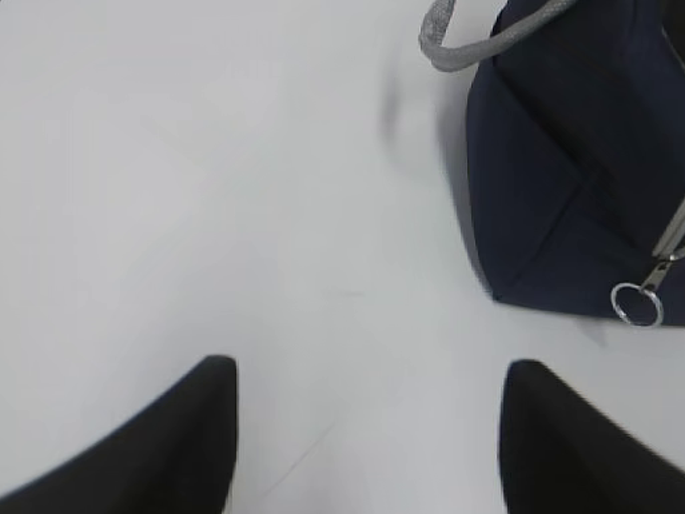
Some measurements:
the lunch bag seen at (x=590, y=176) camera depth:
34 cm
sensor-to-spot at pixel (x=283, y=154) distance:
46 cm
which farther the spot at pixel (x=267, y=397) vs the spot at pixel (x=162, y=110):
The spot at pixel (x=162, y=110)
